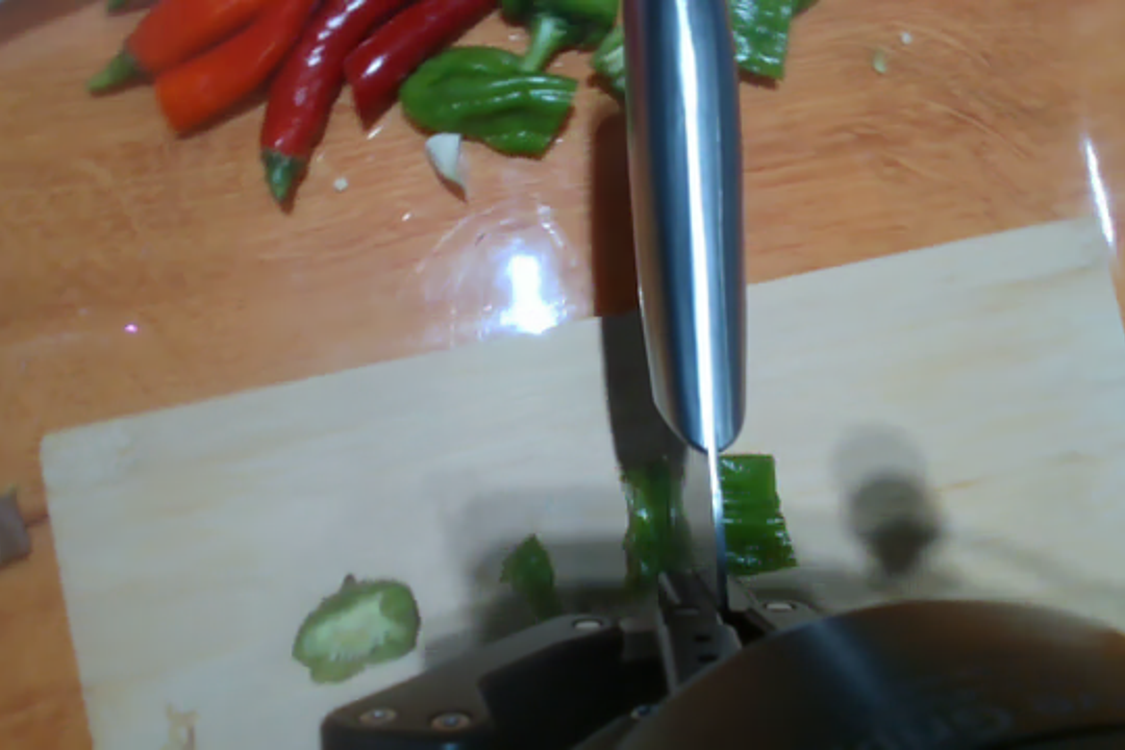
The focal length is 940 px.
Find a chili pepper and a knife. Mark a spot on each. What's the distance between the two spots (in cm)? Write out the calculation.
Chili pepper: at (471, 94), depth ≈ 29.7 cm
Knife: at (684, 157), depth ≈ 18.6 cm
Difference in the image plane ≈ 6.8 cm
Depth difference = 29.7 - 18.6 = 11.1 cm
Distance = √(difference in the image plane² + depth difference²) = √(6.8² + 11.1²) = 13.0 cm
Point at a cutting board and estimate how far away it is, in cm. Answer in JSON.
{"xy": [944, 382], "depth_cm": 29.3}
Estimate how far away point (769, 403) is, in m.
0.29
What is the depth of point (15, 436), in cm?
30.0
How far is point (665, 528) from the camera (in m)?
0.28
